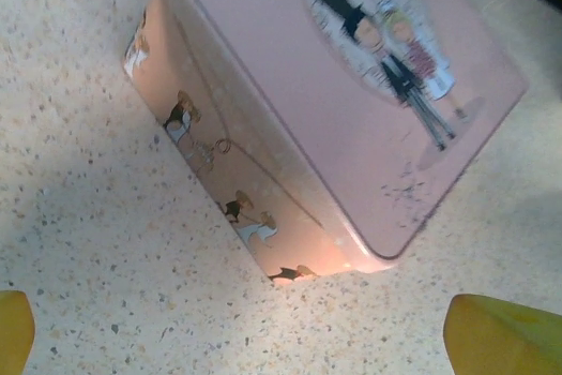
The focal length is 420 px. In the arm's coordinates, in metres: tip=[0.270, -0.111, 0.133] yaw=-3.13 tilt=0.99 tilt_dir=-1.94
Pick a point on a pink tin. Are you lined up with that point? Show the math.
Pink tin: at (320, 73)
Where the gripper would land if lowered vertically: (104, 332)
Offset right in the picture ≈ 0.071 m
Offset up in the picture ≈ 0.118 m
Picture right, in the arm's axes = (cos(yaw), sin(yaw)) = (cos(-3.13), sin(-3.13)) = (-1.000, -0.012)
Picture up, in the arm's axes = (-sin(yaw), cos(yaw)) = (0.012, -1.000)
Move = offset right * picture right + offset up * picture up = 0.071 * (-1.000, -0.012) + 0.118 * (0.012, -1.000) = (-0.070, -0.119) m
New position = tip + move = (0.270, -0.111) + (-0.070, -0.119) = (0.200, -0.230) m
Length of the move = sqrt((-0.070)^2 + (-0.119)^2) = 0.138 m
Lined up (within 0.02 m)? 0.138 >= 0.02, so no
